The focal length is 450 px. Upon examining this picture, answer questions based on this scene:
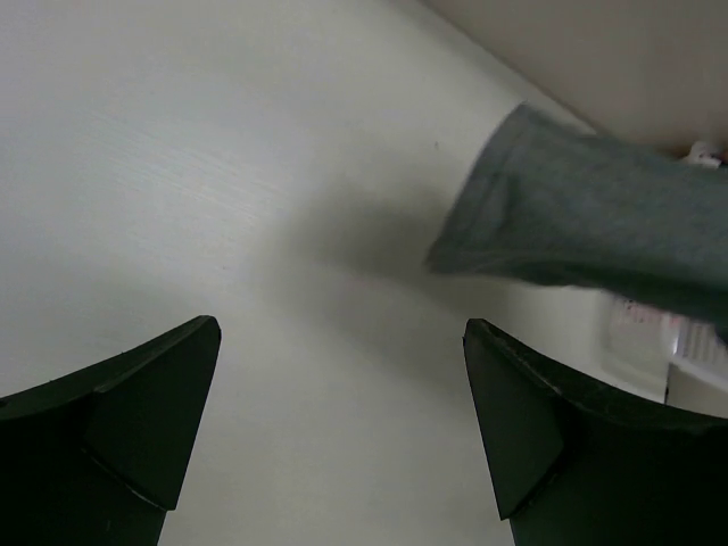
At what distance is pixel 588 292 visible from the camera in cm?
70.2

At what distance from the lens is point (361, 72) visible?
20.73 inches

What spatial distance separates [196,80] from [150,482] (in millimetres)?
430

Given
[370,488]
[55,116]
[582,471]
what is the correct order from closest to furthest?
[582,471]
[55,116]
[370,488]

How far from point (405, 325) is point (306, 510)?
9.07 inches

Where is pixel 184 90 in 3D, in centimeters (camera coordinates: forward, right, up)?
(43.5, -16.7, 18.3)

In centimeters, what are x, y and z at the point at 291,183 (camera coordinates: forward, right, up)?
(48.1, -6.8, 10.1)

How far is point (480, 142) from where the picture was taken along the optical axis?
23.97 inches

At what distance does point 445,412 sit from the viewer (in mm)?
563

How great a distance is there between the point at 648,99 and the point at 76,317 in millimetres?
740

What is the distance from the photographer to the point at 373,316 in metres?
0.520

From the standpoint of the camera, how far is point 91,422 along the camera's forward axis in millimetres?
80

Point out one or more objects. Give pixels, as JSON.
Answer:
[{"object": "shorts", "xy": [592, 216]}]

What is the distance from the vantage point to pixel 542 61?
597mm

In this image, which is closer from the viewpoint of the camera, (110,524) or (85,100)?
(110,524)

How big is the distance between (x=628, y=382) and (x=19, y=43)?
911mm

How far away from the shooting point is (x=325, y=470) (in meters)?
0.485

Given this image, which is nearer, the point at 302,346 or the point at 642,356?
the point at 302,346
